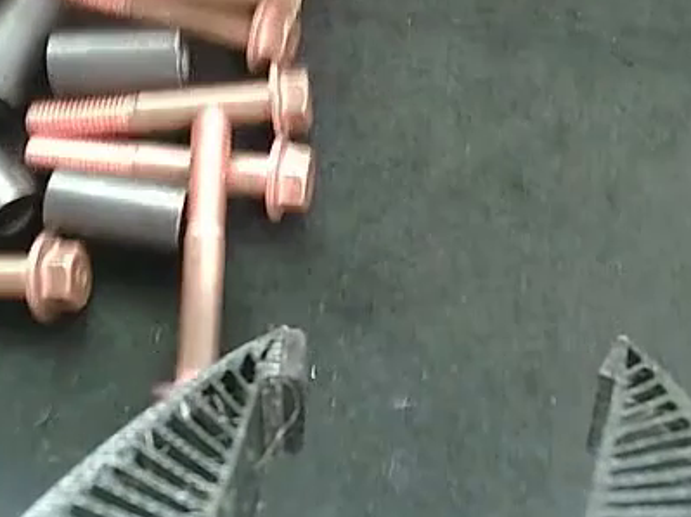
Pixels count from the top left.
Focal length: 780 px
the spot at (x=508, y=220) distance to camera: 22.4 centimetres.
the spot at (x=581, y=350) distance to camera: 21.3 centimetres.
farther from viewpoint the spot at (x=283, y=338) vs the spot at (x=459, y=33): The spot at (x=459, y=33).
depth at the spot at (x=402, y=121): 23.4 centimetres.
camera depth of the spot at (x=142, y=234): 20.9 centimetres.
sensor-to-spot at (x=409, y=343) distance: 21.3 centimetres.
